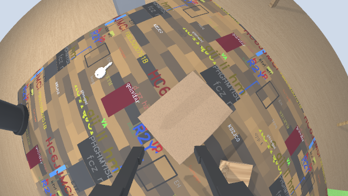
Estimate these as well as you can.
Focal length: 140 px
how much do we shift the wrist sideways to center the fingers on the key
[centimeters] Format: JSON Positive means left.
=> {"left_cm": 14.4}
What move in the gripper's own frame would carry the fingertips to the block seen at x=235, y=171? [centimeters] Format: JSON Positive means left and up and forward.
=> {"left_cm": -10.3, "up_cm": -5.1, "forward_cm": 1.4}
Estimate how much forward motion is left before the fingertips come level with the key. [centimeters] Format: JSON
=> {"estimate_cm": 12.8}
